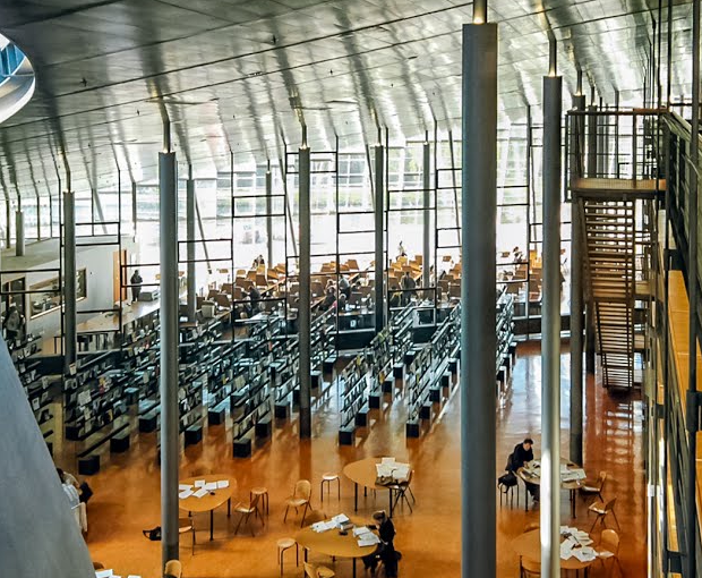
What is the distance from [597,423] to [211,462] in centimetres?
538

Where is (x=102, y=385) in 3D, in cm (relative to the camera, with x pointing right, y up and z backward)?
(-361, -141, -1420)

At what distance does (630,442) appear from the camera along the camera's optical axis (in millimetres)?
12639

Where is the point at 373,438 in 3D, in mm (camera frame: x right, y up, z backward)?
(300, -2028, -13232)

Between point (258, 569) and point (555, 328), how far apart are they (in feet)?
11.9

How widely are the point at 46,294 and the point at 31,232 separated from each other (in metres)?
1.88

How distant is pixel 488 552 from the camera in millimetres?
4965

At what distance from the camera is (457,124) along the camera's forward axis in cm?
1702

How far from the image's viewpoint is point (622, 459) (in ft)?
39.0

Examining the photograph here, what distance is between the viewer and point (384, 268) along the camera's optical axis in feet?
57.9

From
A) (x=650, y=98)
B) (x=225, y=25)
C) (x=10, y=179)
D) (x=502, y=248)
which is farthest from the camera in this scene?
(x=502, y=248)

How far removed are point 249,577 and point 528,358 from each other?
33.8ft

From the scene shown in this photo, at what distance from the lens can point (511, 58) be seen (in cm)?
1027

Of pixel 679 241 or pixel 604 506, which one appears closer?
pixel 679 241

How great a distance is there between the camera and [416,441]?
13.0 m

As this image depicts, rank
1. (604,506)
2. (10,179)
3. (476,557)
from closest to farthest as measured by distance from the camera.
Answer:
(476,557) → (604,506) → (10,179)

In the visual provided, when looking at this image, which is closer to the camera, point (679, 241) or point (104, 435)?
point (679, 241)

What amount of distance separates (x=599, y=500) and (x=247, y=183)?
11.5m

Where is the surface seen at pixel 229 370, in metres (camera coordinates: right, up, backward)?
(-1.92, -1.28, -15.41)

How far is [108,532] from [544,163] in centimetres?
575

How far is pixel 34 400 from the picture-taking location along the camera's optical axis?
13.6 metres

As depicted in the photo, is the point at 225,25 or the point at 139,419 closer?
the point at 225,25

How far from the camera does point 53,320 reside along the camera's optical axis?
1818 centimetres
